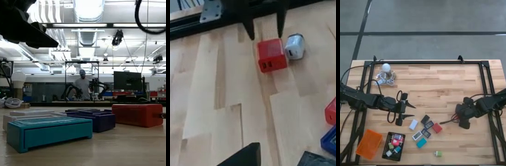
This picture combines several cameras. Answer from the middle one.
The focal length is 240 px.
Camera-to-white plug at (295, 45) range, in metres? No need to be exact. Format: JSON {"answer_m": 0.40}
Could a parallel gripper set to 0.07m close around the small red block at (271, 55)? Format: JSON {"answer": true}
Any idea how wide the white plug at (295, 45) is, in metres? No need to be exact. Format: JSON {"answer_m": 0.03}
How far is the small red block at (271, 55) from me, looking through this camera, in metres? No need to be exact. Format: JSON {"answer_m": 0.39}
